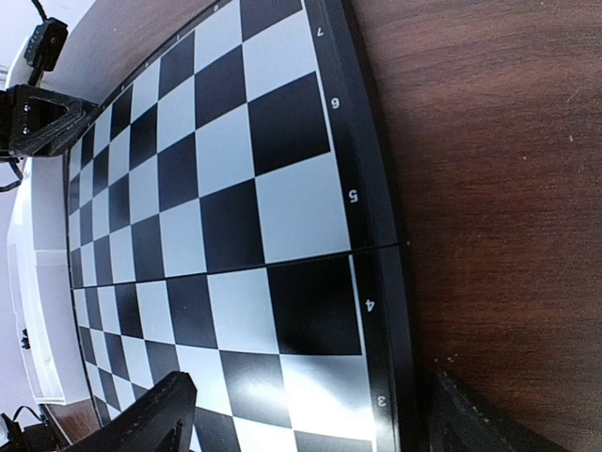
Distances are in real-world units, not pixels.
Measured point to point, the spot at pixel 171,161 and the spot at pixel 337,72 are 3.7 inches apart.
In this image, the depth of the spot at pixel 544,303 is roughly 3.0 inches.
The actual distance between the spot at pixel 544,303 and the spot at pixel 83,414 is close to 17.8 inches.
